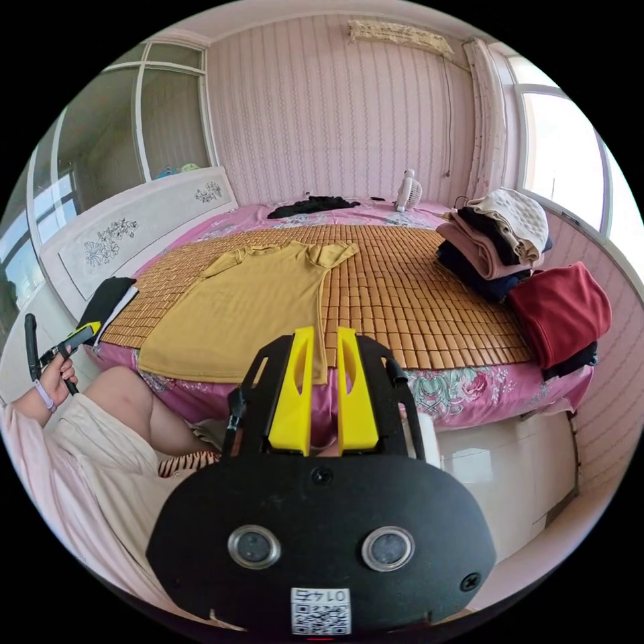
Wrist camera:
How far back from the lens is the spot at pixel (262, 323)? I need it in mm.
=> 440 mm
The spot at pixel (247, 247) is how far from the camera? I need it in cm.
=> 80.4 cm
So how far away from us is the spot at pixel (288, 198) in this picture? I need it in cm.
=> 185.8 cm
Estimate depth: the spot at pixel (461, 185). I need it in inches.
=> 55.5 in
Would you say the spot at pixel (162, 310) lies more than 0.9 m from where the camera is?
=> no
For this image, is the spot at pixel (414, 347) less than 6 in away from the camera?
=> no
